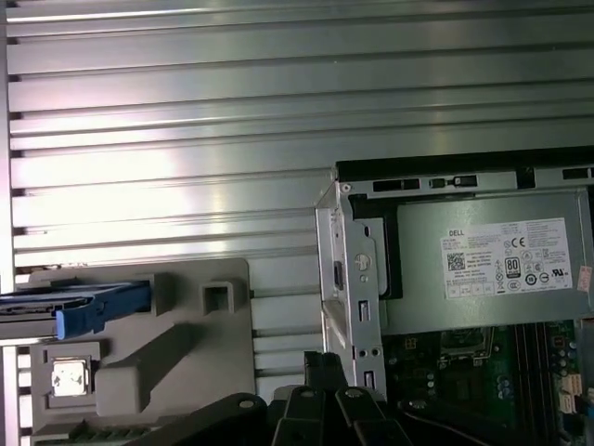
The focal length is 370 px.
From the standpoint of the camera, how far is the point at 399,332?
0.704 ft

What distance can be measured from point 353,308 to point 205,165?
0.241 meters

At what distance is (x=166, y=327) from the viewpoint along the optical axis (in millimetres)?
359

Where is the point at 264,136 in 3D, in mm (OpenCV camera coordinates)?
(-34, -95, 379)

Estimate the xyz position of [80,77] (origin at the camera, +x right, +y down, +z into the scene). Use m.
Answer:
(-0.226, -0.157, 0.379)

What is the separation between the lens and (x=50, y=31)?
0.381 metres

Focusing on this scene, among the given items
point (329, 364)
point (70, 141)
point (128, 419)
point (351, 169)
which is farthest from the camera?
point (70, 141)

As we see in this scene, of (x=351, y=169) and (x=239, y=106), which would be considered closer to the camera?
(x=351, y=169)

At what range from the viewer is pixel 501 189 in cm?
21.0

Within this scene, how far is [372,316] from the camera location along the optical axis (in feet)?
0.656

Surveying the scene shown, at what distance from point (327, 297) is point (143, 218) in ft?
0.662

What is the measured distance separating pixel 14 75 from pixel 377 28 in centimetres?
38.3

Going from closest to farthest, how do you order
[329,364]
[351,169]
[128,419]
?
[329,364] < [351,169] < [128,419]

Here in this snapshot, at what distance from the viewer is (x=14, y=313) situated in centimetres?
21.5

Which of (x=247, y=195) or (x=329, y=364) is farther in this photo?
(x=247, y=195)

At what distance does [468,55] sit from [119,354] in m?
0.472

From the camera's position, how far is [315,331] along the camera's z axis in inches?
14.55

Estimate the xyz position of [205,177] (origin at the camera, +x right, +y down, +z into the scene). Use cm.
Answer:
(-9.4, -5.1, 37.6)

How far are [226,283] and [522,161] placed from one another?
24.3cm

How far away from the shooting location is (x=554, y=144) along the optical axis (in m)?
0.385

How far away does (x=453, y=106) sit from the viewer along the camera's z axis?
38.5cm

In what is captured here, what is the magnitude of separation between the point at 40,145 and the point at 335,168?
0.336 m
